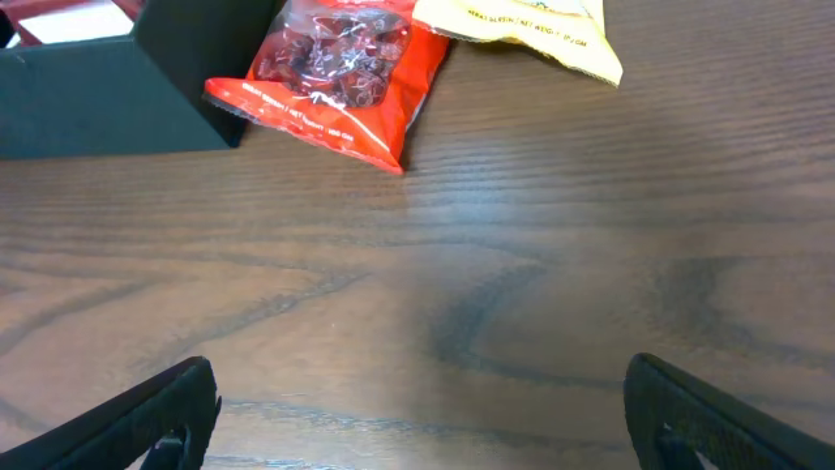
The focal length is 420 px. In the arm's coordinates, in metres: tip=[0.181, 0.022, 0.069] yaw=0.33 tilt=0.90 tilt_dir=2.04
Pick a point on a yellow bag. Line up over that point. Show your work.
Yellow bag: pixel (555, 25)
Going straight down, the gripper lands at: (448, 412)
Error right in the picture ≈ 0.061 m
Error up in the picture ≈ 0.176 m
Picture right, in the arm's axes = (cos(yaw), sin(yaw)) = (cos(0.33), sin(0.33)) = (0.946, 0.324)
Picture up, in the arm's axes = (-sin(yaw), cos(yaw)) = (-0.324, 0.946)
Move = error right · picture right + error up · picture up = 0.061 · (0.946, 0.324) + 0.176 · (-0.324, 0.946) = (0.001, 0.186) m
Goal = tip + move = (0.181, 0.022) + (0.001, 0.186) = (0.182, 0.208) m
Length of the move = √(0.001² + 0.186²) = 0.186 m
Lined up to begin with (within 0.02 m)? 0.186 ≥ 0.02, so no
